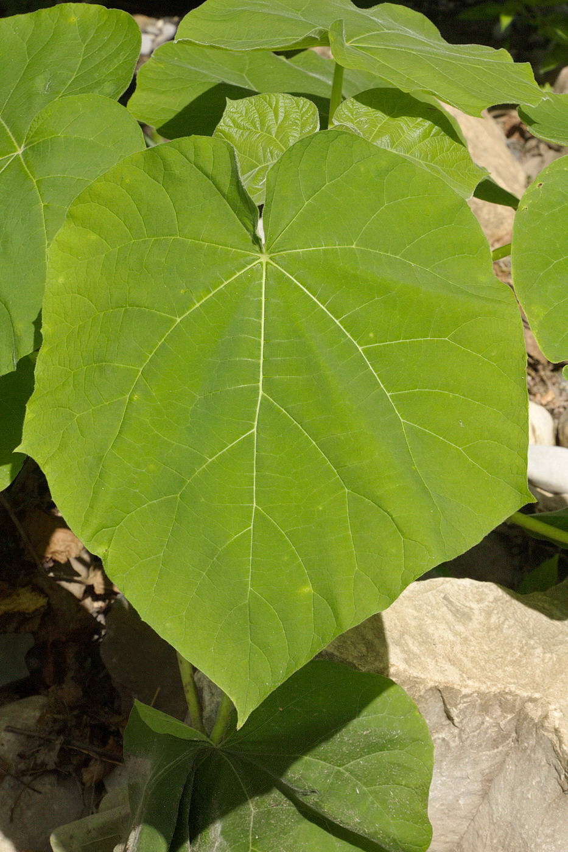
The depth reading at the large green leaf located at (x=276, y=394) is 577 millimeters.
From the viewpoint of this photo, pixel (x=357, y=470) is 574 millimeters away.
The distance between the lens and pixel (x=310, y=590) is 564 millimeters.
